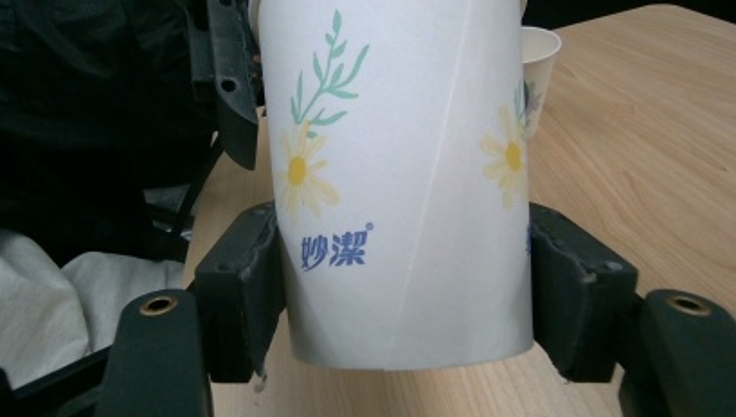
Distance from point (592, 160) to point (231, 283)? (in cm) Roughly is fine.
roughly 32 centimeters
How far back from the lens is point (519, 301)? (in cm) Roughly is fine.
Approximately 8 centimeters.
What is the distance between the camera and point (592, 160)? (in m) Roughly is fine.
0.31 meters from the camera.
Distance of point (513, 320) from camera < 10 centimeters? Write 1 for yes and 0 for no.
1
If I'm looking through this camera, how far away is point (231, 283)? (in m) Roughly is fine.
Maybe 0.06 meters.
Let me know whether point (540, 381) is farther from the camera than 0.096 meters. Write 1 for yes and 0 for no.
1
